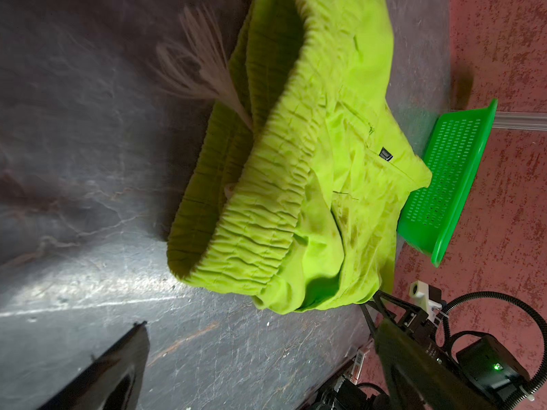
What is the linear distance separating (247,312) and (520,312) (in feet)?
2.604

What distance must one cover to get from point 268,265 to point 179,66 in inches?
4.27

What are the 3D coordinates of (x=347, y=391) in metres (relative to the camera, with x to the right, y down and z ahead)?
(0.159, 0.379, 0.511)

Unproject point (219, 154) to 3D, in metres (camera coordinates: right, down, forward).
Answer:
(-0.033, -0.028, 0.137)

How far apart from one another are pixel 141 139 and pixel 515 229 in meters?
0.915

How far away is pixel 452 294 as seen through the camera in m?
0.711

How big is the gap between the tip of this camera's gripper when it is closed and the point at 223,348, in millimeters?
142

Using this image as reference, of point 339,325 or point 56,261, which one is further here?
point 339,325

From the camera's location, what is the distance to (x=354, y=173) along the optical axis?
25.0 centimetres

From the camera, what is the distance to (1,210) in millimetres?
83

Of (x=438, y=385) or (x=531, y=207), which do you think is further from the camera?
(x=531, y=207)

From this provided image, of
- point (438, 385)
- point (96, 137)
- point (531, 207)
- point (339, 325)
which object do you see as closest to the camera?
point (438, 385)

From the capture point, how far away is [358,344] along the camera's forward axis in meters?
0.655

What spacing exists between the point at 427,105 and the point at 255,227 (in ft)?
1.820

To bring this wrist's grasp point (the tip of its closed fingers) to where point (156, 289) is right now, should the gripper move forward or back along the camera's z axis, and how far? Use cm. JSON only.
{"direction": "forward", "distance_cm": 4.8}

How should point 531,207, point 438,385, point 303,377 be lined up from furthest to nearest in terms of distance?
point 531,207, point 303,377, point 438,385

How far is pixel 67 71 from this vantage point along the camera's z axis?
0.087 metres

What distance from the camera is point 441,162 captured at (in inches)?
21.88

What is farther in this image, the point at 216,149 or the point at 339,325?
the point at 339,325

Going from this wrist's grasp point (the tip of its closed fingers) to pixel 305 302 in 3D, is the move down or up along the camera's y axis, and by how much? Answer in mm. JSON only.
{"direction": "down", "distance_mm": 24}

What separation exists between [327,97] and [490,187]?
84.7 cm

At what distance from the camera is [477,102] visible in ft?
2.258

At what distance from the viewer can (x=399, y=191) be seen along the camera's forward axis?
1.460 ft

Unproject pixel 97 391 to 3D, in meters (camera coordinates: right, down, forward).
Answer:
(-0.051, 0.051, 0.065)

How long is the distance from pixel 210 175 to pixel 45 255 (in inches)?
3.26

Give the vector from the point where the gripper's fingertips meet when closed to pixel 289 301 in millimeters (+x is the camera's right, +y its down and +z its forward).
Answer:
(15, 10, 63)

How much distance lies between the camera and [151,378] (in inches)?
6.20
